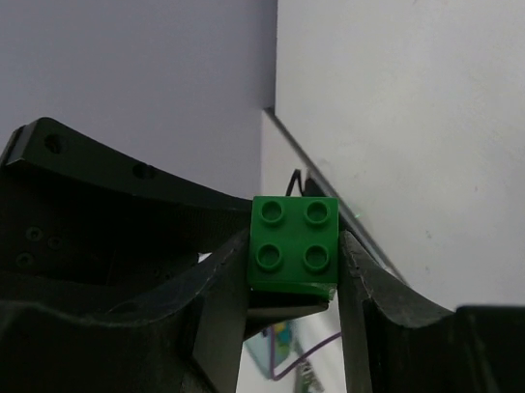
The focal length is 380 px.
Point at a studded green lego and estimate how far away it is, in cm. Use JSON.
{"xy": [294, 230], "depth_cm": 13.6}
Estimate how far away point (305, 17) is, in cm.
48.7
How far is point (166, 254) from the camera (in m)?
0.188
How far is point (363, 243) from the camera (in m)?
0.489
